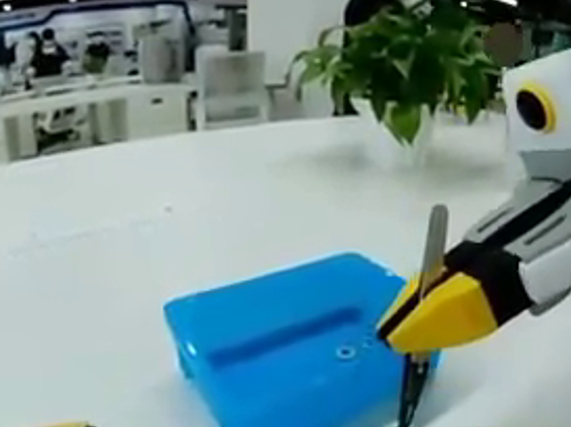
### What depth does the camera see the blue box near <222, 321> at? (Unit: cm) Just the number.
31.0

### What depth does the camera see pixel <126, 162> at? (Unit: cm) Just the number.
89.0

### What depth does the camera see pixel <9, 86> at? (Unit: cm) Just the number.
435.1

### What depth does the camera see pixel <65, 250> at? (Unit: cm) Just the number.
48.9

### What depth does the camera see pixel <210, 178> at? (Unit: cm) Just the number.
76.2

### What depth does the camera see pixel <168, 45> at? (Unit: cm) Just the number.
324.1

